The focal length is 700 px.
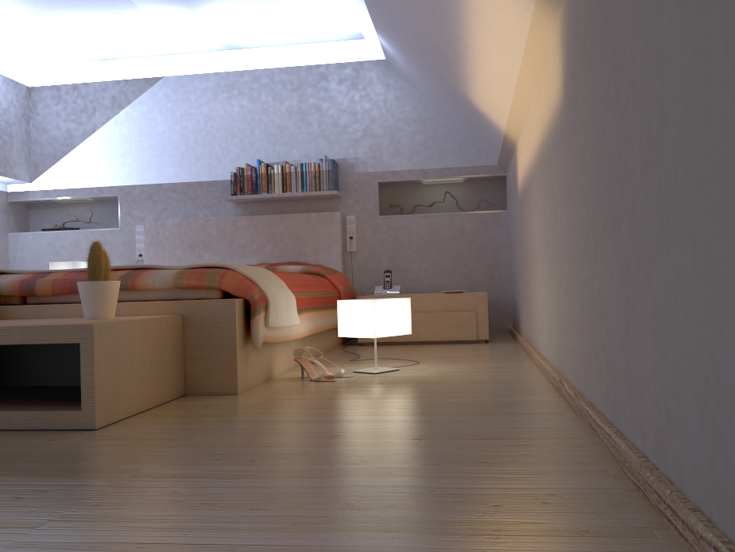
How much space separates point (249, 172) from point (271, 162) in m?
0.26

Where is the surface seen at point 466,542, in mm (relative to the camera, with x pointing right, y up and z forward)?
(148, -397, 1055)

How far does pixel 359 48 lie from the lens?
5662mm

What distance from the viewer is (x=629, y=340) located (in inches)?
56.1

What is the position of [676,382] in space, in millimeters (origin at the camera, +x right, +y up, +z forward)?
(486, -168, 1109)

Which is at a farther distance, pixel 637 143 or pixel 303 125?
pixel 303 125

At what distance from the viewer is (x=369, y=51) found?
18.5 feet

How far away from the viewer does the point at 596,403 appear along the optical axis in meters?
1.84

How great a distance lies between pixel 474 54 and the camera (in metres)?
3.44

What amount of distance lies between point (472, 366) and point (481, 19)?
60.5 inches

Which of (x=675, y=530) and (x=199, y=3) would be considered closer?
(x=675, y=530)

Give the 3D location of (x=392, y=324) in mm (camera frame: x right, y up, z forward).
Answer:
(110, -219, 3159)

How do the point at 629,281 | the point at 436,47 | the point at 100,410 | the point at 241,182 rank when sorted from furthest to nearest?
the point at 241,182 → the point at 436,47 → the point at 100,410 → the point at 629,281

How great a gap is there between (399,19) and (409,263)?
203cm

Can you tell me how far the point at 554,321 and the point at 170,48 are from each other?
4.33 meters

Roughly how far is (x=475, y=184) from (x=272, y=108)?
1782mm

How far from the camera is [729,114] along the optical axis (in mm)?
850

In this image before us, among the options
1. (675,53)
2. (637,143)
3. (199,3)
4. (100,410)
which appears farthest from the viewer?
(199,3)

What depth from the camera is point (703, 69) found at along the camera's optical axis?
93cm

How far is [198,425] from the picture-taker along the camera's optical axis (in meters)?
2.06

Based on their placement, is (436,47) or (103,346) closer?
(103,346)

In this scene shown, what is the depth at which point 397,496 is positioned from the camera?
1.29 m

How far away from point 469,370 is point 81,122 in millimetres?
4404
